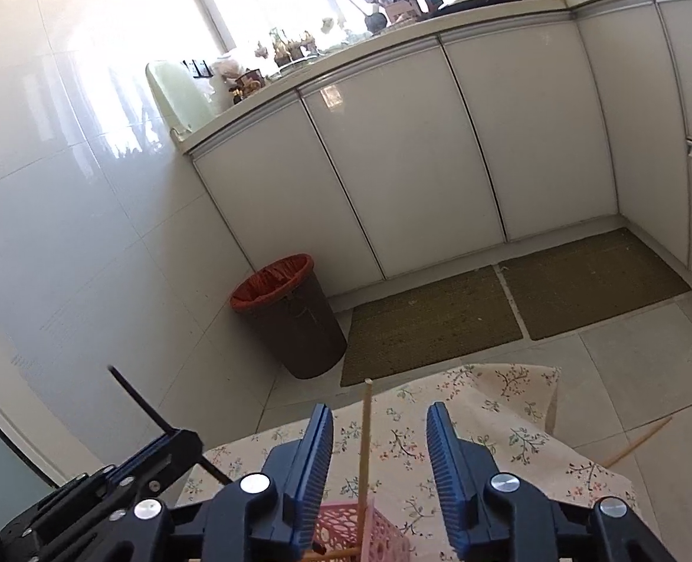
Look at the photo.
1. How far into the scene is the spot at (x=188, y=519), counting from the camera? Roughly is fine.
0.07 meters
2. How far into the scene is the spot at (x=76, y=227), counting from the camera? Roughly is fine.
0.61 meters
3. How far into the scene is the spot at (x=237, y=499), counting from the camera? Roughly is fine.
0.07 meters
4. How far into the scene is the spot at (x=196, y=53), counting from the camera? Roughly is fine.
1.22 meters
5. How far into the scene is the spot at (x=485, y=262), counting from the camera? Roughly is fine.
1.12 meters
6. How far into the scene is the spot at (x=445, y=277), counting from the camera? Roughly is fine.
1.17 meters
